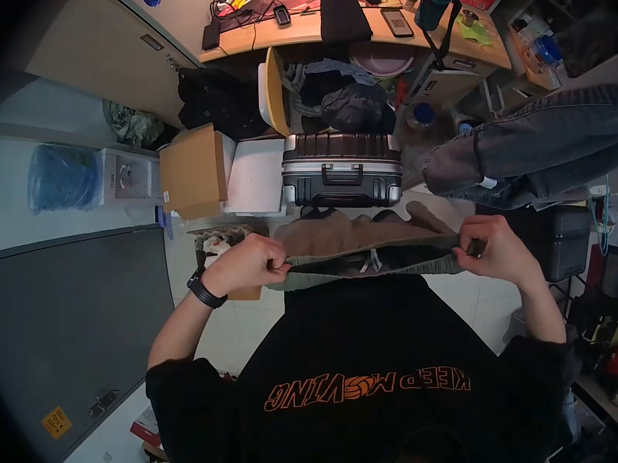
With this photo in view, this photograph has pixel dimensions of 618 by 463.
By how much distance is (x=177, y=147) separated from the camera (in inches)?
38.00

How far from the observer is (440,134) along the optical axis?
119.1 cm

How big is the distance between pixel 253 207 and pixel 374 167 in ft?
2.205

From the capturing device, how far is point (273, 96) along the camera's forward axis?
721 millimetres

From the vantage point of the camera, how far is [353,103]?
0.771 m

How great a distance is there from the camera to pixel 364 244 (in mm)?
440

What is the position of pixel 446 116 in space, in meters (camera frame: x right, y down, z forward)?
(0.810, -0.695, 1.124)

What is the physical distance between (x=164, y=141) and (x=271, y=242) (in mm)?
1592

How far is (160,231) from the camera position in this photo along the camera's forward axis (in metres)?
1.607

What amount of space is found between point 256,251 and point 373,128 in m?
0.737

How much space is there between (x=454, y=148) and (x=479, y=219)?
1.075ft

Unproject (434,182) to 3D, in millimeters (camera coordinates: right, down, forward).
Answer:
(371, -147, 628)

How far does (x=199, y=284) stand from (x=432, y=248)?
416mm

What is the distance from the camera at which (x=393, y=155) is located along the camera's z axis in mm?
750

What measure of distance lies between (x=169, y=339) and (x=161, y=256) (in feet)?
5.417

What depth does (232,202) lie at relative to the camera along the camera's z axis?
116.3 centimetres

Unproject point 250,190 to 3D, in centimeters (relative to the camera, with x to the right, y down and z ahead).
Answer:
(-29.8, -20.8, 117.4)

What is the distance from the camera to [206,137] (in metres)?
0.943

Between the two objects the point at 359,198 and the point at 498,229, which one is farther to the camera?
the point at 359,198
